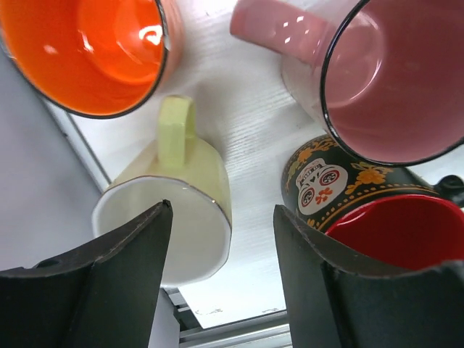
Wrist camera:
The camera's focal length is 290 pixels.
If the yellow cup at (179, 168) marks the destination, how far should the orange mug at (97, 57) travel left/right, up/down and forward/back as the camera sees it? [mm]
right: 73, down: 87 and back: 53
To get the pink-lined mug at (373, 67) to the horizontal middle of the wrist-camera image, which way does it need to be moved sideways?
left
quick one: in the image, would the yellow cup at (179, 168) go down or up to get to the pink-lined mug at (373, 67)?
up
